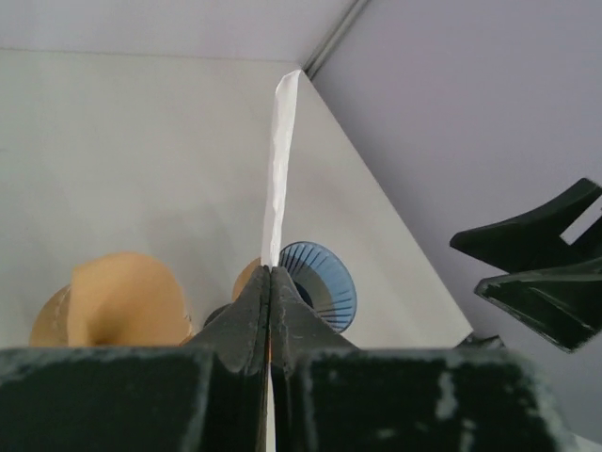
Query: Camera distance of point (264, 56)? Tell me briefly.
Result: Somewhere near 34.3 in.
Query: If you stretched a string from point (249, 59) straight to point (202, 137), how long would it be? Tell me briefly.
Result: I'd say 10.9 in.
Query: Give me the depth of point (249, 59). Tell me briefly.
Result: Looks like 33.8 in.
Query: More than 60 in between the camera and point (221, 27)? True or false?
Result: False
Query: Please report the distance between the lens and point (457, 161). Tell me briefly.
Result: 32.0 in from the camera.
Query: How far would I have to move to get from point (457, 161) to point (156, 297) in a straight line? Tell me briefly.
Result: It comes to 27.0 in.
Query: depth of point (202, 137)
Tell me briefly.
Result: It's about 26.7 in away.
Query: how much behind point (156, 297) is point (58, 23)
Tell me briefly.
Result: About 10.1 in further away.
